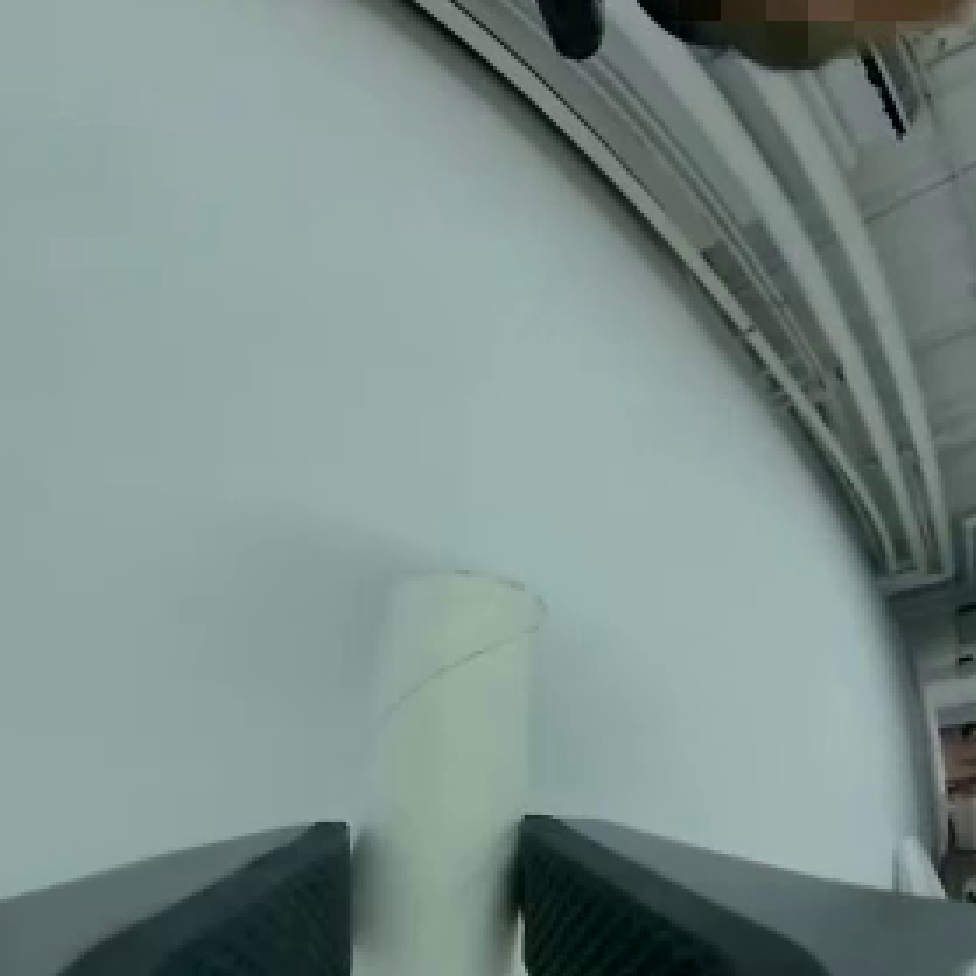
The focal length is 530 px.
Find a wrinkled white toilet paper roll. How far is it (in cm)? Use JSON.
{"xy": [435, 844], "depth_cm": 11.0}
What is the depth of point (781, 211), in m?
1.064
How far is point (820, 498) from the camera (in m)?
1.886
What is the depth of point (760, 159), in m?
0.953
